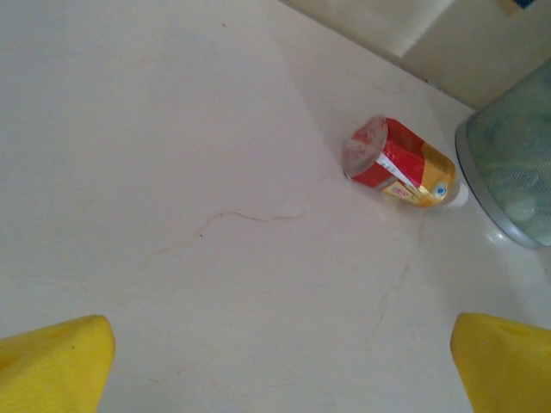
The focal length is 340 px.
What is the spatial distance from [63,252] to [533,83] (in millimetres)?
502

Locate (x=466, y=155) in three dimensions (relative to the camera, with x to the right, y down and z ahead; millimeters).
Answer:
(252, -67, 445)

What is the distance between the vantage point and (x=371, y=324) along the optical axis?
270 millimetres

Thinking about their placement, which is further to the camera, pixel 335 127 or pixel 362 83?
pixel 362 83

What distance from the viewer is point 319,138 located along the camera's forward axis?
0.33 metres

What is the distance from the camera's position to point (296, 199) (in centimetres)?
28.5

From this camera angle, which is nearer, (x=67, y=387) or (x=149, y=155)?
(x=67, y=387)

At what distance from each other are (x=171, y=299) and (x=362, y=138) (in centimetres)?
22.1

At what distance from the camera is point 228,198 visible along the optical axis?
0.25 metres

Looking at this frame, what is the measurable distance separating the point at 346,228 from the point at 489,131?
0.27 meters

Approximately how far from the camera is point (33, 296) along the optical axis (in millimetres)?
172

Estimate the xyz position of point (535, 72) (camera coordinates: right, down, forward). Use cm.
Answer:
(31.9, -16.3, 41.1)

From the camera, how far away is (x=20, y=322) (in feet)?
0.54

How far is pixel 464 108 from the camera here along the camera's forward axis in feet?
1.76

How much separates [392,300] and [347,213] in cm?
8.5

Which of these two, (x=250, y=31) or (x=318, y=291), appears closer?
(x=318, y=291)

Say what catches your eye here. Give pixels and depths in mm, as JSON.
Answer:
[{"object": "bottle", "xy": [400, 163], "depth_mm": 293}, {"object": "bin wall", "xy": [512, 172], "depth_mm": 396}]

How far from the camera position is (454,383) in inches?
11.35
